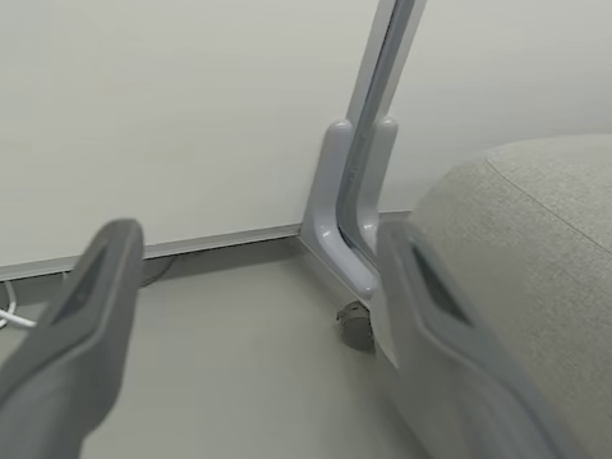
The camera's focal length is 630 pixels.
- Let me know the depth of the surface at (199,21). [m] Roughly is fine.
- Approximately 0.63 meters.
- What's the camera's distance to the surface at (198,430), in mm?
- Approximately 665 millimeters.
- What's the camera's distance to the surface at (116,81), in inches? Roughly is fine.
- Approximately 24 inches.
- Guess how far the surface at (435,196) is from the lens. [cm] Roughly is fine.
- Approximately 61 centimeters.
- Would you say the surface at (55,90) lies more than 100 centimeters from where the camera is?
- No.
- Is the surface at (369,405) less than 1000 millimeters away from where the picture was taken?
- Yes.
